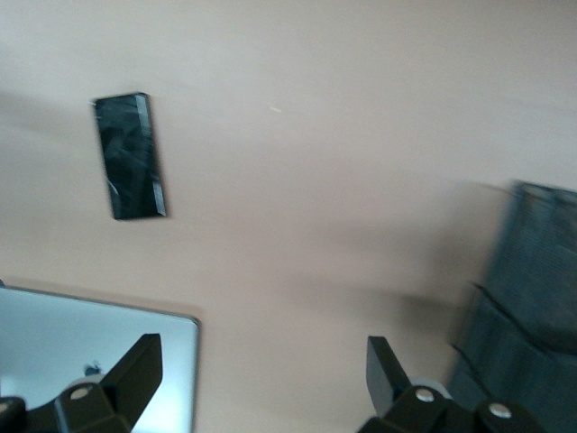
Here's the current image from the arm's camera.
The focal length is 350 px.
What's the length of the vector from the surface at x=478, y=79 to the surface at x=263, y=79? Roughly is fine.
~0.25 meters

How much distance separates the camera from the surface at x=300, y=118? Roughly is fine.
~0.42 meters

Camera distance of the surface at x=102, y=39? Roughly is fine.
~0.43 meters

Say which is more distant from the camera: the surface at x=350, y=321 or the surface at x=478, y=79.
the surface at x=350, y=321

